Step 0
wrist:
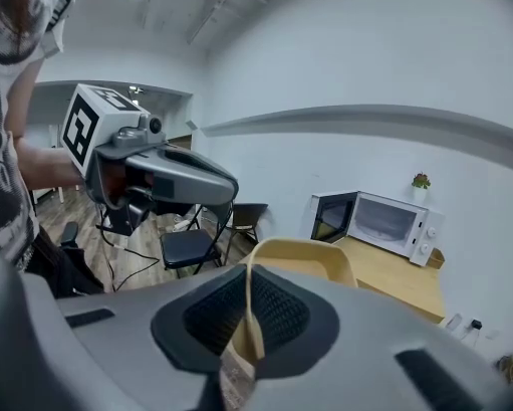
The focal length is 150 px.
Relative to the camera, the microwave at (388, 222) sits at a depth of 0.78 metres.
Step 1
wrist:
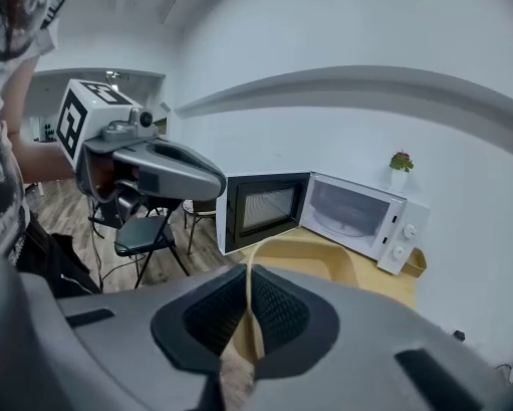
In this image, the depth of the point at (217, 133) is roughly 1.60 metres.
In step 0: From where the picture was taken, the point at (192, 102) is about 2.44 metres away.
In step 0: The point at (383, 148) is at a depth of 0.78 metres.
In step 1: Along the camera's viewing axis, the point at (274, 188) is 0.48 metres out.
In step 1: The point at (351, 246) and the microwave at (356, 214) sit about 0.24 metres from each other.
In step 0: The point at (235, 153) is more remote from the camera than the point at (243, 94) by 0.53 metres.
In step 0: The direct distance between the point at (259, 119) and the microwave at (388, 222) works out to 1.53 metres.
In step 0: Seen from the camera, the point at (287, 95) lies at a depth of 1.10 metres.
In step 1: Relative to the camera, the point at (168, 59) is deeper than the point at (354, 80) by 1.19 metres.
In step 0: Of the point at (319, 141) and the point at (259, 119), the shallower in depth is the point at (319, 141).
